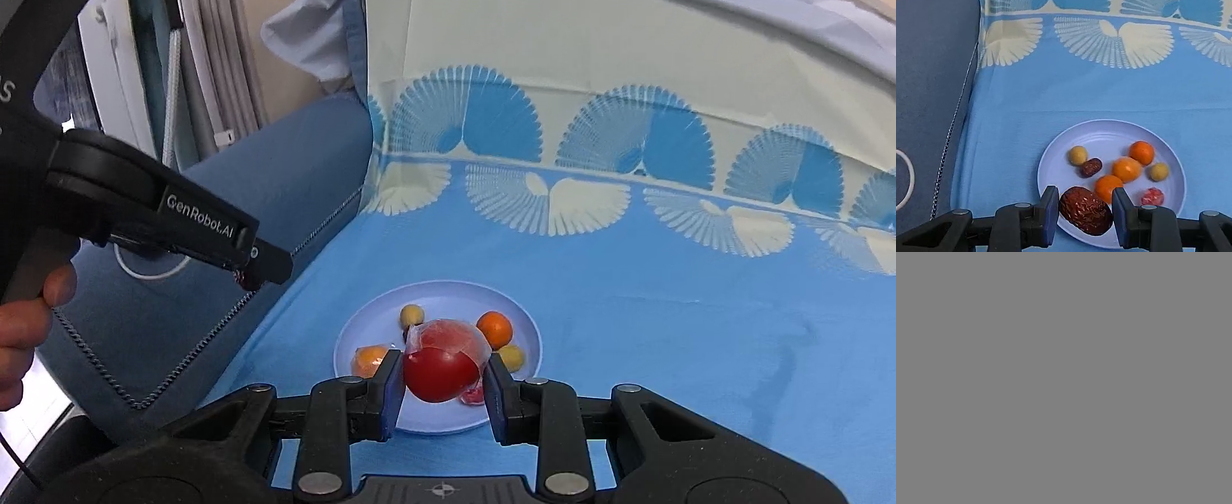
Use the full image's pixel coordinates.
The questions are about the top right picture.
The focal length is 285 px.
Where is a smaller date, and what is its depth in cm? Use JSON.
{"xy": [1091, 168], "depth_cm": 37.8}
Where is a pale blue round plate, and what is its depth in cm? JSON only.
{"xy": [1166, 154], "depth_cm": 40.2}
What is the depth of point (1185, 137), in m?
0.450
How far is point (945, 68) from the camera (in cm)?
38.3
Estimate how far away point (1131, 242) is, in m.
0.100
